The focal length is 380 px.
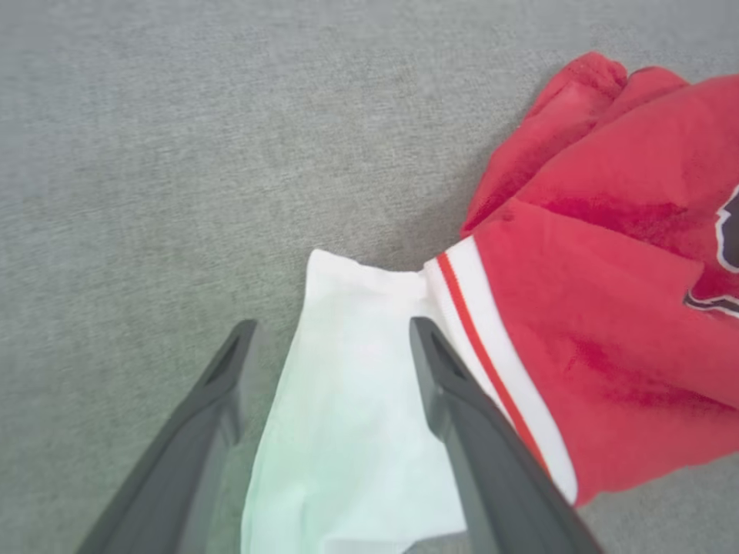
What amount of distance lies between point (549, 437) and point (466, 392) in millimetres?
69

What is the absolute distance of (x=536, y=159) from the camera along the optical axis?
17.2cm

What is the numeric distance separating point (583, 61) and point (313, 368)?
19.9 centimetres

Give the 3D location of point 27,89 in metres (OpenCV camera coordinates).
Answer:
(-0.149, -0.082, 0.147)

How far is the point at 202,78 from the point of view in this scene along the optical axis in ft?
0.54

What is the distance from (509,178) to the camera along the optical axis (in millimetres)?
168

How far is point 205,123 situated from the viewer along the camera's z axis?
161 millimetres

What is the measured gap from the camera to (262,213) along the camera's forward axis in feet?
0.51

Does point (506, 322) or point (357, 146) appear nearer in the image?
point (506, 322)

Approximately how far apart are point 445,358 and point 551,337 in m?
0.06

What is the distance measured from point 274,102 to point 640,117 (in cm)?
15.2

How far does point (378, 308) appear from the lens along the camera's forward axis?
0.14 meters

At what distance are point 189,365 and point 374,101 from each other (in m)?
0.14

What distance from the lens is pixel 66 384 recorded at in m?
0.13

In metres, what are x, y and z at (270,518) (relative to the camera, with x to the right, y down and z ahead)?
(-0.034, 0.083, 0.128)

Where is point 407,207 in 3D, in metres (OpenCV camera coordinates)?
(0.016, -0.031, 0.168)

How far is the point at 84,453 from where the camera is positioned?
123 millimetres

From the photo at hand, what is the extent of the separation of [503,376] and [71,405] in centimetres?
15.1

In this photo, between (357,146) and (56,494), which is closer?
(56,494)

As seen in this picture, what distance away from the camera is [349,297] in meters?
0.14

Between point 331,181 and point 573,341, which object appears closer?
point 573,341
